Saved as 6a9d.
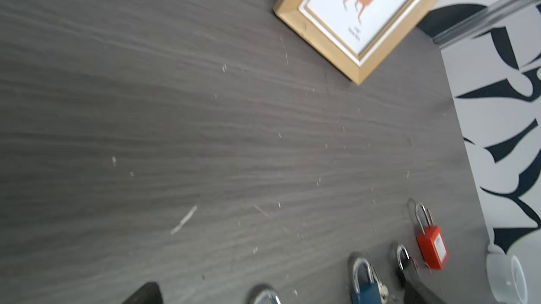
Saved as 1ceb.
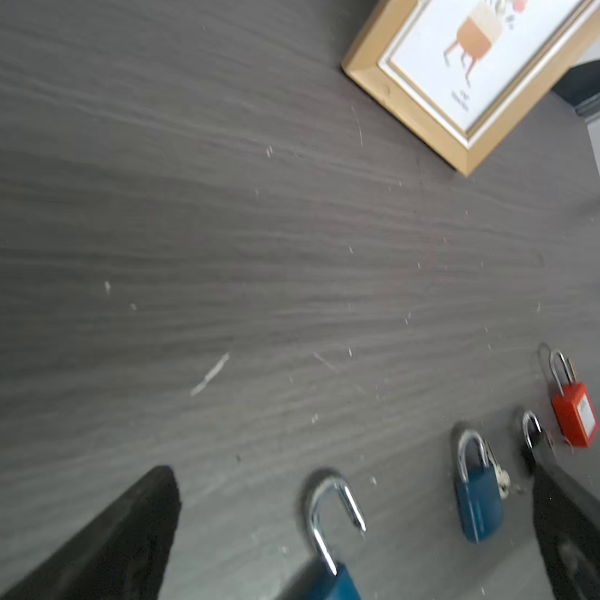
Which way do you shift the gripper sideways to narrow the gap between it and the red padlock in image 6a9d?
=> Right
